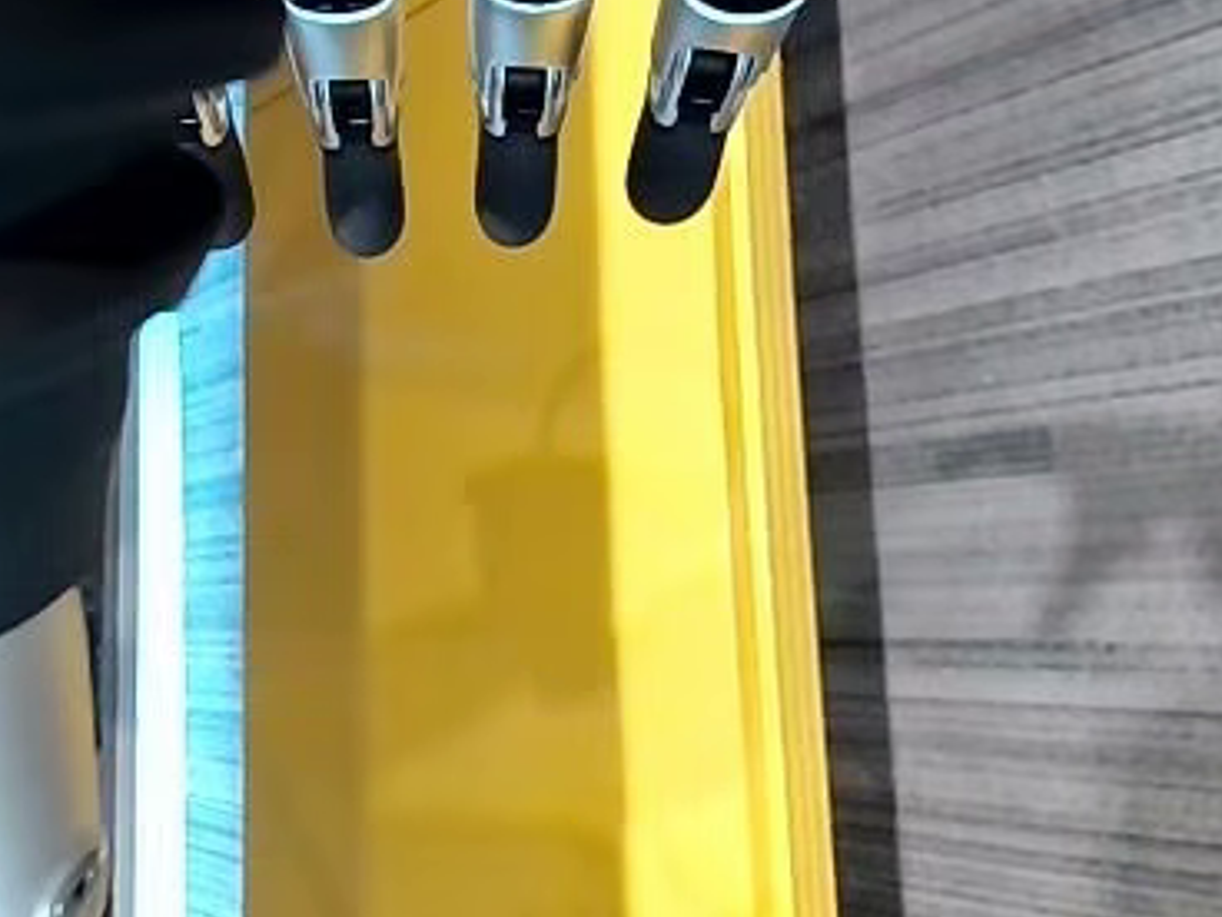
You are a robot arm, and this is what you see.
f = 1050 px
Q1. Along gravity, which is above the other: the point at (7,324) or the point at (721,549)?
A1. point at (7,324)

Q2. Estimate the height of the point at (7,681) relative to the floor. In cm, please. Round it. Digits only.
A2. 59

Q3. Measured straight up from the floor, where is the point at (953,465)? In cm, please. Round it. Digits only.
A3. 0

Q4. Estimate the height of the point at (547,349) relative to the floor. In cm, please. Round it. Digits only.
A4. 18

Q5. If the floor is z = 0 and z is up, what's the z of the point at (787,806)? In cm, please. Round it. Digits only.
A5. 18

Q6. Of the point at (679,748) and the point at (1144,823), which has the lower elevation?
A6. point at (1144,823)

